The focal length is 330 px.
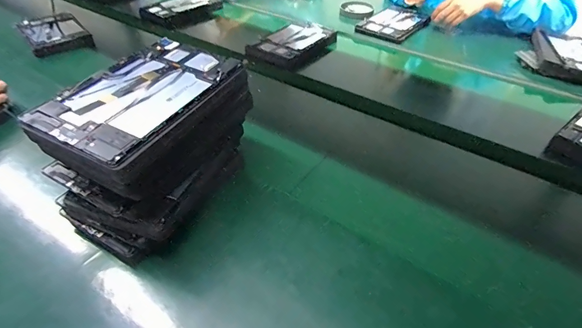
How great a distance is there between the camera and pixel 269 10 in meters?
1.355

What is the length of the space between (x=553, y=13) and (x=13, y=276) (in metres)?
1.441

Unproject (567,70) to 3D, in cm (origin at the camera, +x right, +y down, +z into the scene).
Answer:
(68.3, -22.8, 82.2)

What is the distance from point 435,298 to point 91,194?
1.449 ft

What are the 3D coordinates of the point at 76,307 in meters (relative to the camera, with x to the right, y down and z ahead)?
(-0.264, 0.178, 0.401)

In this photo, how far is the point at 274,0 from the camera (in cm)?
135.7

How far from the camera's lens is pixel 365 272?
0.421 meters

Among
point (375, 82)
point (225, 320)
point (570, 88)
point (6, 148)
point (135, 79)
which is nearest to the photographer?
point (225, 320)

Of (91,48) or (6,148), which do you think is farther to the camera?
(91,48)

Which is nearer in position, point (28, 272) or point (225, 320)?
point (225, 320)

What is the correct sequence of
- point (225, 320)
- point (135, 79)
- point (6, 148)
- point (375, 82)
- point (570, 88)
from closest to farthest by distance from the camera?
1. point (225, 320)
2. point (135, 79)
3. point (6, 148)
4. point (570, 88)
5. point (375, 82)

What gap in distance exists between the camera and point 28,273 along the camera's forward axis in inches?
17.37

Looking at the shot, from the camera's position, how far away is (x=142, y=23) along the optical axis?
1.121 m

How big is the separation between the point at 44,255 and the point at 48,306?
82 millimetres

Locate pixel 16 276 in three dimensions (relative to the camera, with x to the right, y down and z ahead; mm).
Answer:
(-371, 152, 440)

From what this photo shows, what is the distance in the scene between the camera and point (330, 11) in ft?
4.791

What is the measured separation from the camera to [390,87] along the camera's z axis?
122.8cm

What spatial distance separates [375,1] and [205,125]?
3.997ft

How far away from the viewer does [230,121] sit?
0.518 meters

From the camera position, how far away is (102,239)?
444mm

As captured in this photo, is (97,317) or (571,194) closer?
(97,317)

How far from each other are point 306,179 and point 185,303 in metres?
0.277

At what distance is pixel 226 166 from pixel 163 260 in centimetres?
17.6
